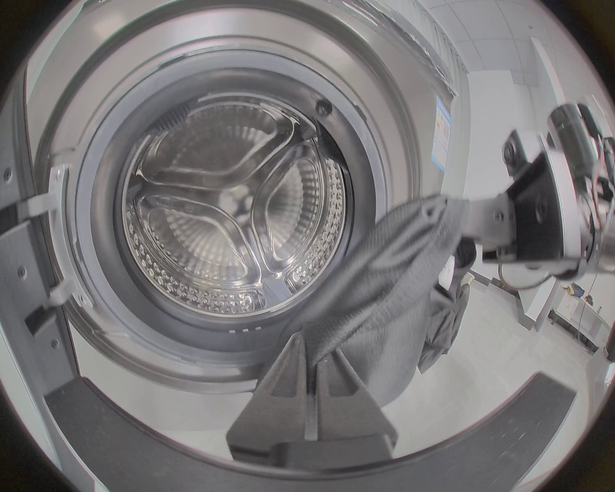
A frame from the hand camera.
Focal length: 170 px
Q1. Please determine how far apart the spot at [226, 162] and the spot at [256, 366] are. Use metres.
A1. 0.408 metres

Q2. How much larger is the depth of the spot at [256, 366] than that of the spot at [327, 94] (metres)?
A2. 0.081 metres

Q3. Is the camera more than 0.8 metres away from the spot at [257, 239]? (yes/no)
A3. no

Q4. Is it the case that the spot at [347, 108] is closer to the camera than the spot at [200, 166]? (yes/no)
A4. yes

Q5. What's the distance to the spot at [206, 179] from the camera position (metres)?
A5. 0.333 metres

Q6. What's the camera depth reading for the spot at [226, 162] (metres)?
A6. 0.341 metres

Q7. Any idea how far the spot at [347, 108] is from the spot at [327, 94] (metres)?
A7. 0.023 metres

